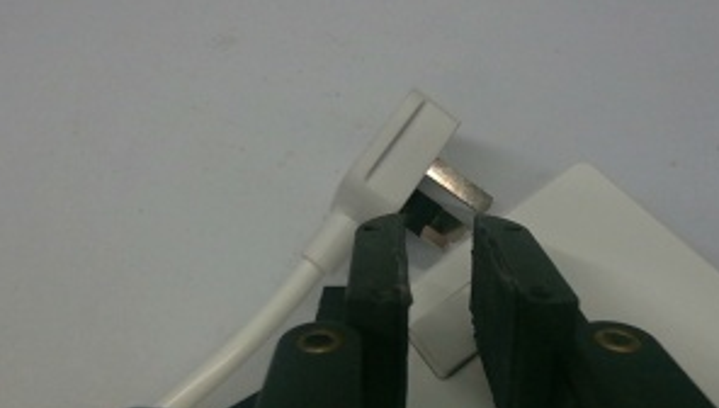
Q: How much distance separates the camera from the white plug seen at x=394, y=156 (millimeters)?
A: I'd say 132 mm.
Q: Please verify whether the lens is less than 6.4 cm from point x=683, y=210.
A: No.
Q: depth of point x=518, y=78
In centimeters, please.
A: Its depth is about 17.9 cm.
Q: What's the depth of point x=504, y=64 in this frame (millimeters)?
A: Maybe 183 mm.
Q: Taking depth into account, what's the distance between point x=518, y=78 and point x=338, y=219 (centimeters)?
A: Around 8.6 cm, point to point.
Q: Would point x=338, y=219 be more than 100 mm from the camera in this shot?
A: Yes.
